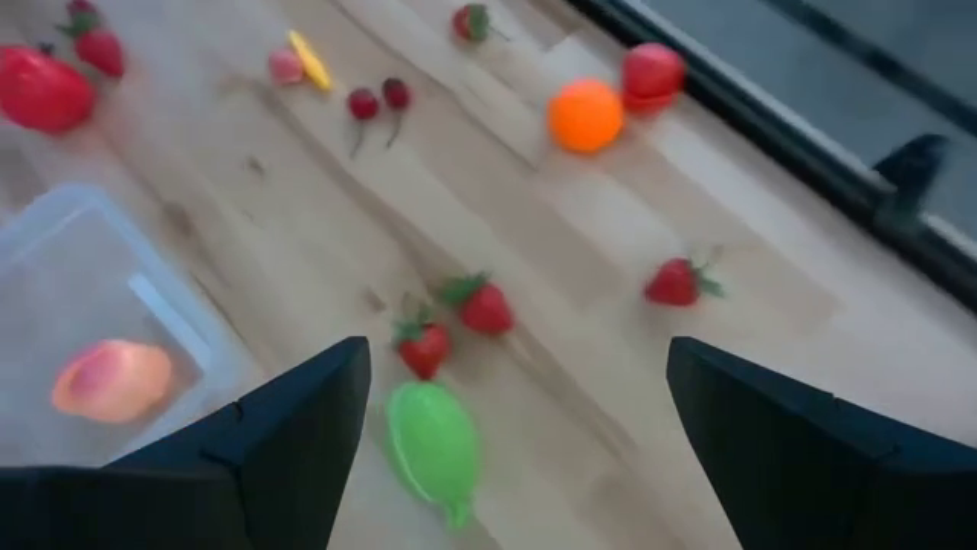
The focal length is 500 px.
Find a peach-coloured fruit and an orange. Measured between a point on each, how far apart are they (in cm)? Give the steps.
Peach-coloured fruit: at (113, 381), depth ~ 28.5 cm
Orange: at (585, 106), depth ~ 33.8 cm
Difference in the image plane ~ 33.4 cm
Depth difference = 33.8 - 28.5 = 5.3 cm
Total distance = sqrt(difference in the image plane**2 + depth difference**2) = sqrt(33.4**2 + 5.3**2) = 33.8 cm
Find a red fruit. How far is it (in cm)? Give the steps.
Pixel: (46, 90)
Edge pixels: (34, 129), (52, 58)
Span in the image = sqrt((52 - 34)**2 + (129 - 58)**2) = 73 px
True span ~ 5.4 cm
Distance from the camera = focal length * true span / span in the image = 500 * 5.4 / 73 = 37.0 cm
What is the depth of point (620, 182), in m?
0.36
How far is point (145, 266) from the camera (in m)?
0.35
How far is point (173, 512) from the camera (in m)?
0.05
